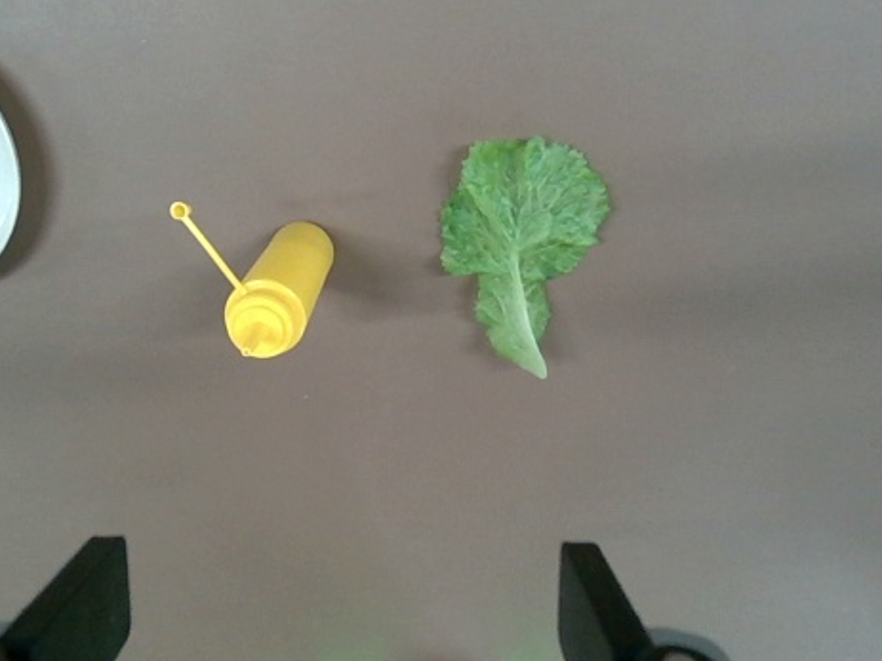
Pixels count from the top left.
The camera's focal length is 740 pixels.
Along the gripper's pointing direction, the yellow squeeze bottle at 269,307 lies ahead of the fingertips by 0.253m.
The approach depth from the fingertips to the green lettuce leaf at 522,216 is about 0.365m.
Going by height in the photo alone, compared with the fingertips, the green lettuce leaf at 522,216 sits higher.
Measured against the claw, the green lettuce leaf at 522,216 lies right.
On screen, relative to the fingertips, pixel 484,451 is higher.
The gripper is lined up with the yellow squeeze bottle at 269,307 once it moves 0.059m left and 0.021m up.
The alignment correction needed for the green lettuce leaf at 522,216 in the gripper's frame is 0.101m right and 0.070m up.
